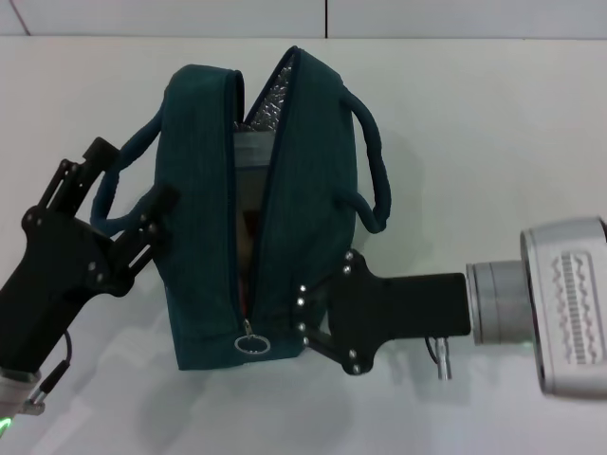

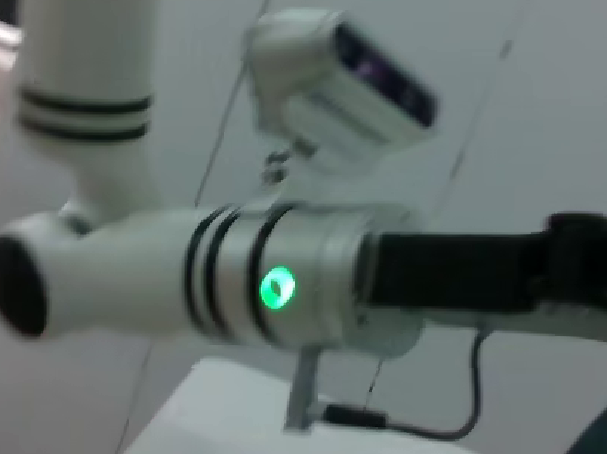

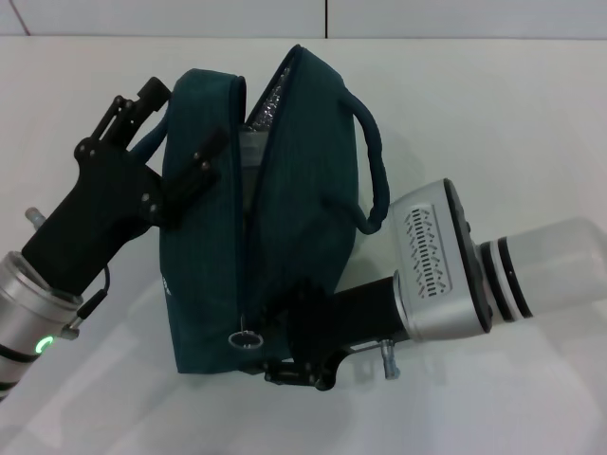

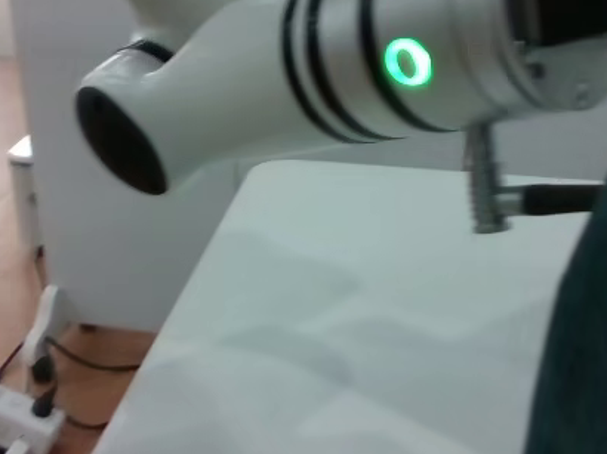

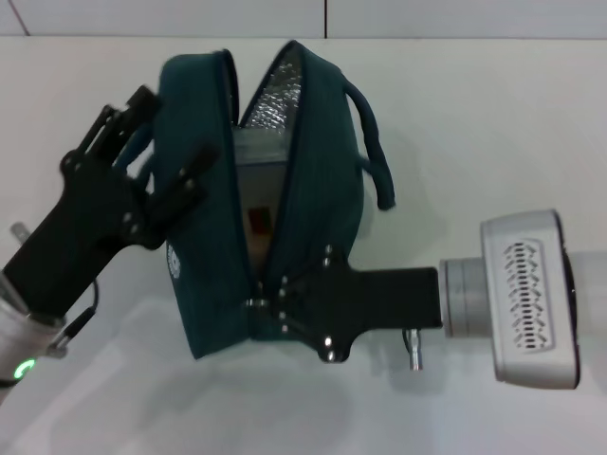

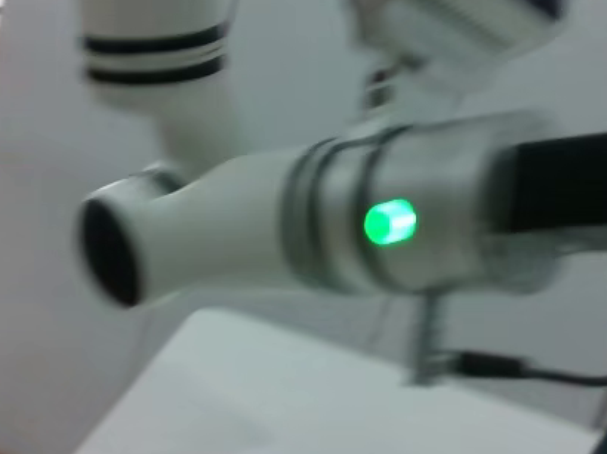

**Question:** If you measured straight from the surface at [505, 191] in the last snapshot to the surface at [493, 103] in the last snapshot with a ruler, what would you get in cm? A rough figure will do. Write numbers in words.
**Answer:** ninety-four centimetres

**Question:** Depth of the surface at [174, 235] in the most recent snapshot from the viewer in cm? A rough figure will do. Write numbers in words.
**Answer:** forty-two centimetres

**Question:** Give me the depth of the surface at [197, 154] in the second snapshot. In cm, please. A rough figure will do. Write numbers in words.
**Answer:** one hundred thirty-six centimetres

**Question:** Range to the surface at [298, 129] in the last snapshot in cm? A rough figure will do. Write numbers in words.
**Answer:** one hundred thirty centimetres

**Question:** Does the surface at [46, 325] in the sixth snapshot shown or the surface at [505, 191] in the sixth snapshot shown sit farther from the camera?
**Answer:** the surface at [46, 325] in the sixth snapshot shown

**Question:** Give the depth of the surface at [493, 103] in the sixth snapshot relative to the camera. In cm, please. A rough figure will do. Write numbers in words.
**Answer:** one hundred twenty-four centimetres

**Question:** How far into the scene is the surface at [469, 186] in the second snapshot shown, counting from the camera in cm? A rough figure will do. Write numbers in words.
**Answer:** one hundred twenty-eight centimetres

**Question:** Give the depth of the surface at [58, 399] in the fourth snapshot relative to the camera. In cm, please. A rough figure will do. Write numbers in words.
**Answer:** one hundred fifty-two centimetres

